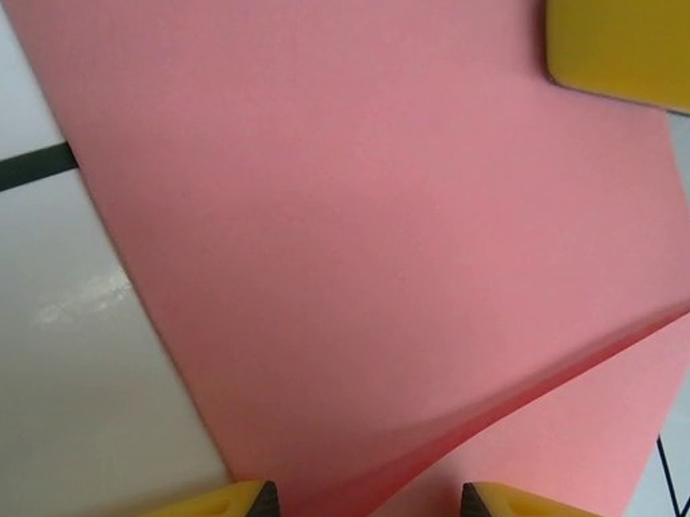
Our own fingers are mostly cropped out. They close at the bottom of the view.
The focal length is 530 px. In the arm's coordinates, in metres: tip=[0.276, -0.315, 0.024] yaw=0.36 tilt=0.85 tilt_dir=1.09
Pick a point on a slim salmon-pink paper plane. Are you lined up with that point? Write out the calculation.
Slim salmon-pink paper plane: pixel (413, 259)
Where the gripper would land, going straight down: (326, 490)
Error right in the picture ≈ 0.019 m
Error up in the picture ≈ 0.046 m
Picture right, in the arm's axes = (cos(yaw), sin(yaw)) = (cos(0.36), sin(0.36)) = (0.936, 0.352)
Picture up, in the arm's axes = (-sin(yaw), cos(yaw)) = (-0.352, 0.936)
Move = error right × picture right + error up × picture up = 0.019 × (0.936, 0.352) + 0.046 × (-0.352, 0.936) = (0.002, 0.050) m
New position = tip + move = (0.276, -0.315) + (0.002, 0.050) = (0.278, -0.265) m
Distance to move = √(0.002² + 0.050²) = 0.050 m
Lined up (within 0.02 m)? 0.050 ≥ 0.02, so no
